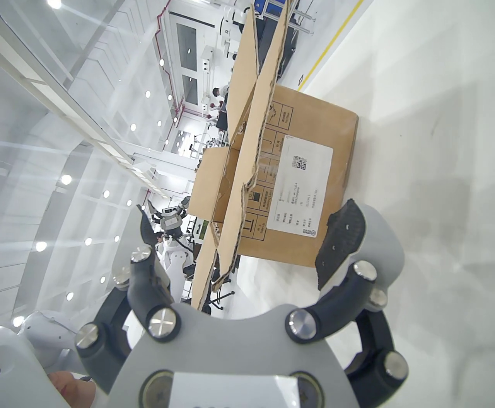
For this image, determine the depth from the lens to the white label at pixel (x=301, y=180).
0.251 meters
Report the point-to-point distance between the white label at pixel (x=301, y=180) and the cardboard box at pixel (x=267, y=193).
0.052 meters
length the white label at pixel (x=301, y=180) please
0.129 meters
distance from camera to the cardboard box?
0.244 meters
